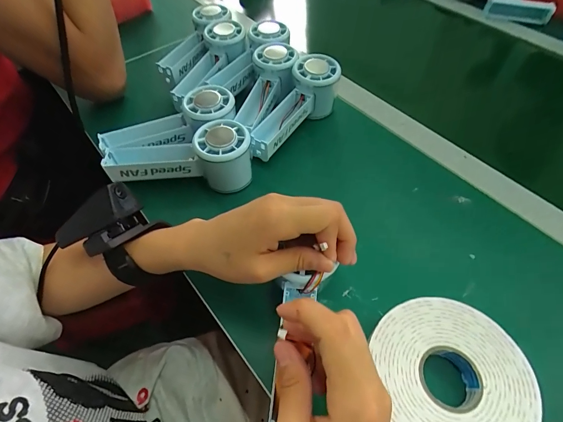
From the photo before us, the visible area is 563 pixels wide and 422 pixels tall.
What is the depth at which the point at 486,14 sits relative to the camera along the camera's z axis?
61.4 cm

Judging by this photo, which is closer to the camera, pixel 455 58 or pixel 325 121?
pixel 325 121

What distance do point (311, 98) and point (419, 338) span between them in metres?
0.280

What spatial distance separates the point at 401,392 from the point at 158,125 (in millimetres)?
353

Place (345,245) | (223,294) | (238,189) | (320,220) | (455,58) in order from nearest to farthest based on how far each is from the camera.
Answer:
1. (320,220)
2. (345,245)
3. (223,294)
4. (238,189)
5. (455,58)

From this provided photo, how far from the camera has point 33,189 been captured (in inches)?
20.36

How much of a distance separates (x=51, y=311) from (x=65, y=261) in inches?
2.20

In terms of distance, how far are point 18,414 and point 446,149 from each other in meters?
0.454

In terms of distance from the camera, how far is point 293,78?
0.389m

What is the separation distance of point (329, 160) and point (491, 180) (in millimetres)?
215

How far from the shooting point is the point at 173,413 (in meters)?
0.360

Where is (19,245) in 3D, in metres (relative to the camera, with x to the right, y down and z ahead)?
(-0.244, 0.032, 0.297)

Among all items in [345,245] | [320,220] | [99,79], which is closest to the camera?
[320,220]

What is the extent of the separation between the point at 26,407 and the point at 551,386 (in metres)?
0.367

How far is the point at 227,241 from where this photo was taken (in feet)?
0.731

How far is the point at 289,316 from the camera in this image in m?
0.178

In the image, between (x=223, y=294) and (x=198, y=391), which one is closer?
(x=223, y=294)

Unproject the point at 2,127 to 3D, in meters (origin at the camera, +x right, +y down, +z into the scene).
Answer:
(-0.412, -0.123, 0.472)

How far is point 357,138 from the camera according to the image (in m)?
0.452

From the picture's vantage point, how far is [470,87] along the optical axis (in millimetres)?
918

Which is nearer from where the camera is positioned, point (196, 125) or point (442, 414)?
point (442, 414)

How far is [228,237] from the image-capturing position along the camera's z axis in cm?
22.4

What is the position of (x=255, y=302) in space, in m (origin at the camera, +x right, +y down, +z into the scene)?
(-0.023, 0.083, 0.290)
